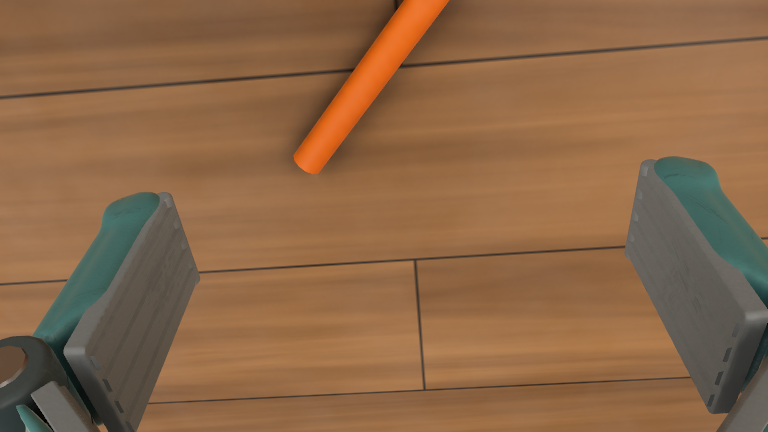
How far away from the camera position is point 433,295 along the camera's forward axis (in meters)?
0.288

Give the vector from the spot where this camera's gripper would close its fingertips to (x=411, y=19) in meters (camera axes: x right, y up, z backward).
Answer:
(0.004, 0.064, -0.064)

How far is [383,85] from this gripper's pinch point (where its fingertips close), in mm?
93

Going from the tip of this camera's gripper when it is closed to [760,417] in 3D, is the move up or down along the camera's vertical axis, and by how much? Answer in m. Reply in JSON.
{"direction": "down", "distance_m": 0.024}

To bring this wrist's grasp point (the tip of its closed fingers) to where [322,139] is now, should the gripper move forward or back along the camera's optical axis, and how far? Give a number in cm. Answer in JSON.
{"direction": "forward", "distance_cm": 9.1}

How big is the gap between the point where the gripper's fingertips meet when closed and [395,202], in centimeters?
12.1

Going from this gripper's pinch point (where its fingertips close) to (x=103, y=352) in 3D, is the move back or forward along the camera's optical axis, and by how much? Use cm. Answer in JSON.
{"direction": "back", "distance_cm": 3.6}

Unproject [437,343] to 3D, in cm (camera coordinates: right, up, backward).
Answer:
(2.6, -6.3, -30.7)

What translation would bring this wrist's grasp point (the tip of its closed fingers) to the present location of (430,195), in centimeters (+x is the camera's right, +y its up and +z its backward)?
(1.4, 0.9, -11.9)

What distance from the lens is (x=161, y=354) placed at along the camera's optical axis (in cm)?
12.2

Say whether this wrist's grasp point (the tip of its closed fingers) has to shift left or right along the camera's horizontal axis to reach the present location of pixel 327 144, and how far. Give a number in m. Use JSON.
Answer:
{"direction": "left", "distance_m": 0.025}

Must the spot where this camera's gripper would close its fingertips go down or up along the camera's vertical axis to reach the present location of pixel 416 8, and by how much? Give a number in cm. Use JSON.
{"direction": "up", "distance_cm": 6.7}

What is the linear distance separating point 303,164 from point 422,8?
0.072 meters

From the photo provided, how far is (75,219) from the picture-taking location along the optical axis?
0.264 meters

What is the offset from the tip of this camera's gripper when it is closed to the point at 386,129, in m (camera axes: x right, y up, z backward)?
(-0.004, 0.034, -0.101)

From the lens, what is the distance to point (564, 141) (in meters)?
0.240

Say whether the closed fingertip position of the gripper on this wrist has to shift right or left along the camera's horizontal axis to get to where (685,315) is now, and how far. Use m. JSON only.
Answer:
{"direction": "right", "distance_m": 0.048}

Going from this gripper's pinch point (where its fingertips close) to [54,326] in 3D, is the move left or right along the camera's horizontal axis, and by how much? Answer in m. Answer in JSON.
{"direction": "left", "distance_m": 0.058}

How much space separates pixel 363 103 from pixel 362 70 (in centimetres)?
1.2
